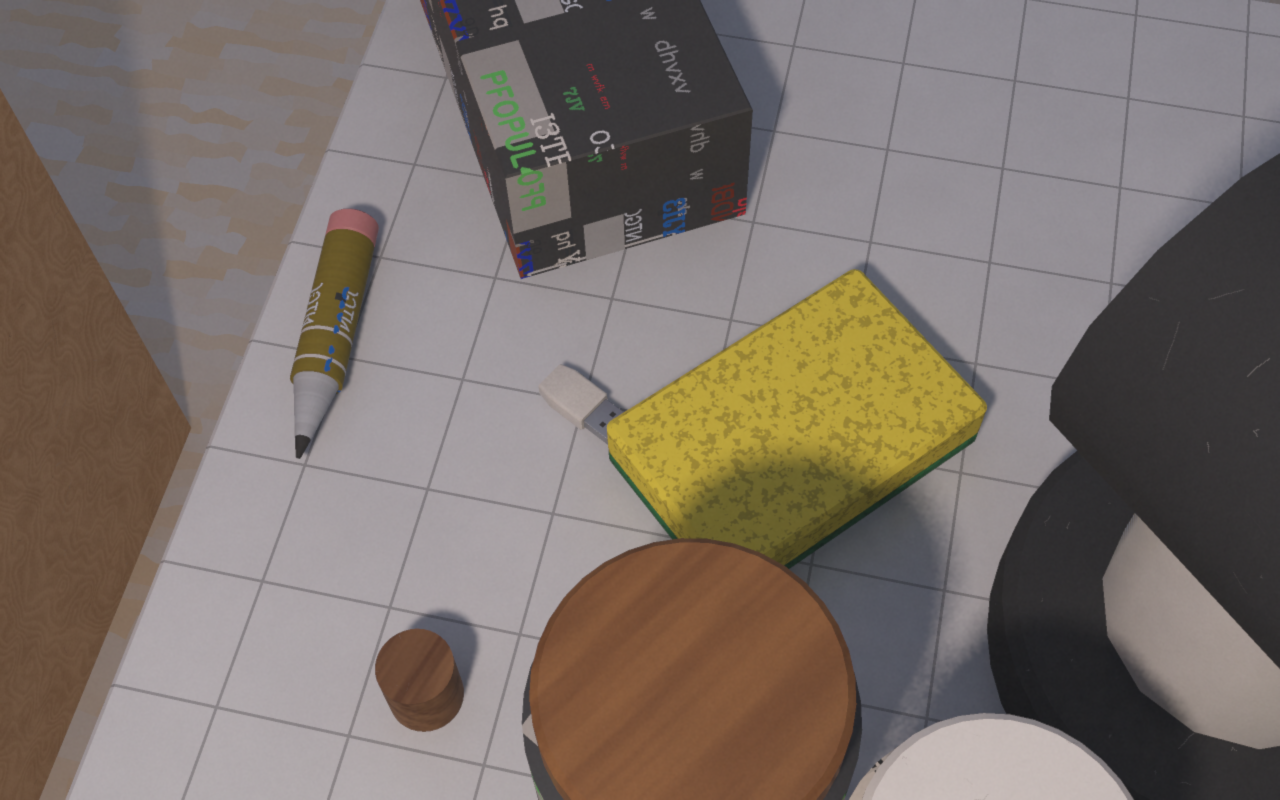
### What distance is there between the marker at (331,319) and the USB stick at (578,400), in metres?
0.093 m.

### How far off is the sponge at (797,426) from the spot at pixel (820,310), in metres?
0.047 m.

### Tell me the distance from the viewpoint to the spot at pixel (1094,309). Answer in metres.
0.580 m.

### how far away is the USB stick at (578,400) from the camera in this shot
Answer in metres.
0.555 m.

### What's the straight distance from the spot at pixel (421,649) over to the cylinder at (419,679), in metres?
0.010 m.

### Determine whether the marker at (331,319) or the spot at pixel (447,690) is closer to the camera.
The spot at pixel (447,690).

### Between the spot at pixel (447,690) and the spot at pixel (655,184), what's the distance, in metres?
0.197 m.

